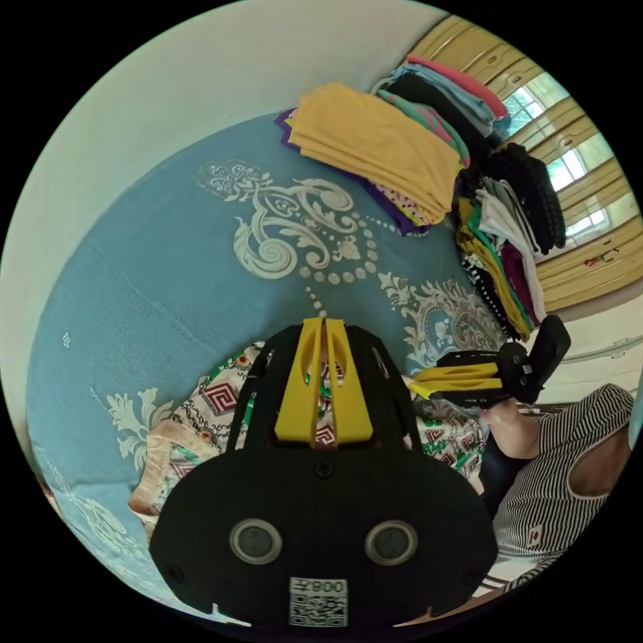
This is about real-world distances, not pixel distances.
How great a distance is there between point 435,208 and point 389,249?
15.9 cm

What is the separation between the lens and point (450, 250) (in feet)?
1.64

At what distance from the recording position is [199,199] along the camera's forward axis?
28.0 centimetres

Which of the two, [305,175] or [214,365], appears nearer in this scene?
[214,365]

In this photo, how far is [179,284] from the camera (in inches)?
10.03

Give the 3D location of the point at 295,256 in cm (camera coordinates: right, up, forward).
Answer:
(-5.6, 12.9, 33.0)

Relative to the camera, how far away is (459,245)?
19.63 inches

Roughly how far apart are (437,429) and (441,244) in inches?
20.70

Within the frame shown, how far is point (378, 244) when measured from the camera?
1.310ft

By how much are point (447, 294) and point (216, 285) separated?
547mm

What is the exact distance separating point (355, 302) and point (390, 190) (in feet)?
1.00

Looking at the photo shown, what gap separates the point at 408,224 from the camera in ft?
1.35

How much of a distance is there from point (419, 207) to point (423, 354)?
0.35 metres

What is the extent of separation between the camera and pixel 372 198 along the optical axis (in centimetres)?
42.5

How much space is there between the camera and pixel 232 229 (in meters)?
0.30

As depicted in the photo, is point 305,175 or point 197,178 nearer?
point 197,178

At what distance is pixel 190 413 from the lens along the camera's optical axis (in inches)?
8.78

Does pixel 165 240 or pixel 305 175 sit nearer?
pixel 165 240

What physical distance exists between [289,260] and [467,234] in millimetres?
566

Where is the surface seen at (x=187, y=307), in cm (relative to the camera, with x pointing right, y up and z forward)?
(-22.4, 3.0, 25.6)

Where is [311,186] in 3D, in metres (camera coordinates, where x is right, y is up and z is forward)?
(-0.033, 0.328, 0.370)
